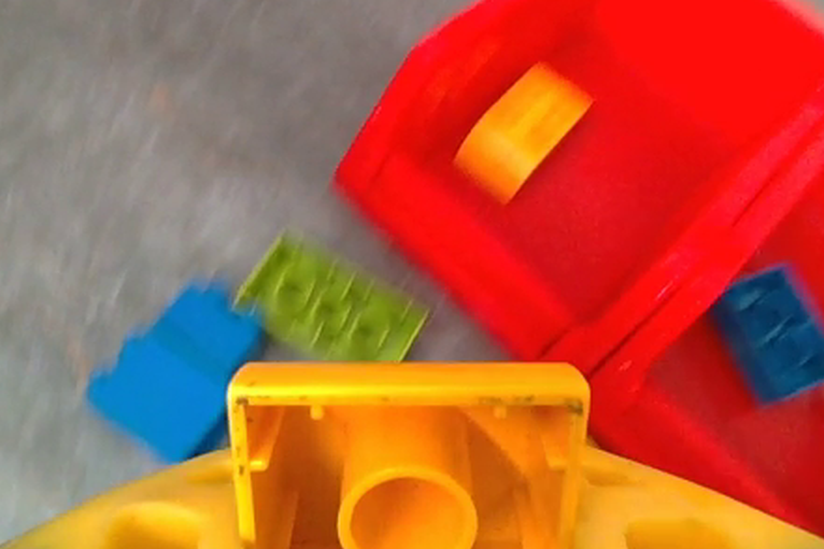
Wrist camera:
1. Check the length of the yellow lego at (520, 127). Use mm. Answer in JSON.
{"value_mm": 62}
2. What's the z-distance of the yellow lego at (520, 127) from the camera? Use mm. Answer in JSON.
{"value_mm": 316}
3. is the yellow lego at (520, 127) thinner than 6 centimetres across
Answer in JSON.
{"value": true}
